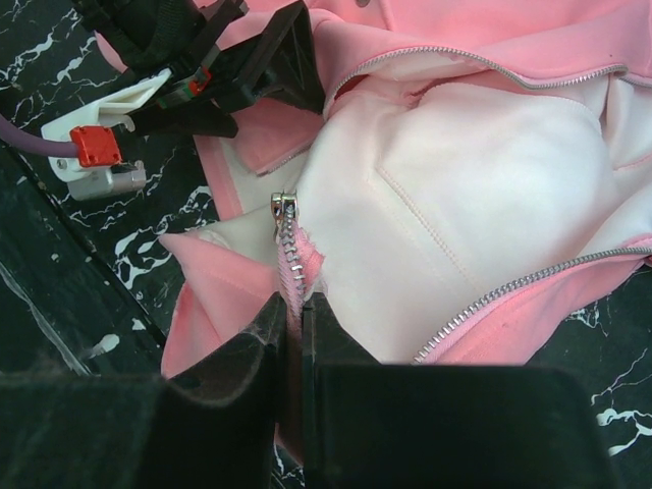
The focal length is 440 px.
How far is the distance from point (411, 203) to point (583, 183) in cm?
12.7

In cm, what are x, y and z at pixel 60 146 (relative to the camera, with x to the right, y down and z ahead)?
(-13.4, -5.0, 22.0)

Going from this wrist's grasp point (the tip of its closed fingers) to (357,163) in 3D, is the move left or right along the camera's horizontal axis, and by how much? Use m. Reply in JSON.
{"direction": "right", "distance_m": 0.032}

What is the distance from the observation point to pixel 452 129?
31.9cm

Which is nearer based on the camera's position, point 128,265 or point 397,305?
point 397,305

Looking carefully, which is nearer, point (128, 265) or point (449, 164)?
point (449, 164)

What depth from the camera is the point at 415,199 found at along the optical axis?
0.314 meters

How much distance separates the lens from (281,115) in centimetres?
37.9

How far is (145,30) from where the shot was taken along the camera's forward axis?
0.808 ft

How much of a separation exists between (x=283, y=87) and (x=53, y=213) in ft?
0.839

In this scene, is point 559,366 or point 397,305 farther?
point 559,366

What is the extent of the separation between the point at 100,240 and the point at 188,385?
0.361m

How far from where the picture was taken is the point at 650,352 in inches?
15.06

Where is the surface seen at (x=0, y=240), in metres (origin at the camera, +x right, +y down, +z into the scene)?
(-0.289, -0.003, 0.384)

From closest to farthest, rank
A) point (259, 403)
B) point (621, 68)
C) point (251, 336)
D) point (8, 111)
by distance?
point (259, 403) → point (251, 336) → point (621, 68) → point (8, 111)

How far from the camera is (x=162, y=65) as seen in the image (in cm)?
25.5

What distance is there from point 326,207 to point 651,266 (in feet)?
0.981

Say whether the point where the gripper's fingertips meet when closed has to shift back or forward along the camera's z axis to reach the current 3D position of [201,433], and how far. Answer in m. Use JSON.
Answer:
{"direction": "back", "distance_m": 0.104}

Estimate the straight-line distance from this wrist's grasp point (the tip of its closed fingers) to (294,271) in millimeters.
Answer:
22

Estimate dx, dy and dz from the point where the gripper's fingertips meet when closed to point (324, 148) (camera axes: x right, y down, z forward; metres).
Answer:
(0.009, -0.086, 0.157)

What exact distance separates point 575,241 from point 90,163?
31.4 cm

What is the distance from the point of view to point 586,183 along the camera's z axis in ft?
1.054

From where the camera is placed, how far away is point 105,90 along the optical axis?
39.9 cm

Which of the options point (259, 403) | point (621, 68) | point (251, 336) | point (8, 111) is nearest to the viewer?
point (259, 403)

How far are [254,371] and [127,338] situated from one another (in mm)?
346

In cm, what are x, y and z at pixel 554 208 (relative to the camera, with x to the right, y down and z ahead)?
(16.1, -2.5, 31.2)

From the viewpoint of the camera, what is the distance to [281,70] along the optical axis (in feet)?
0.913
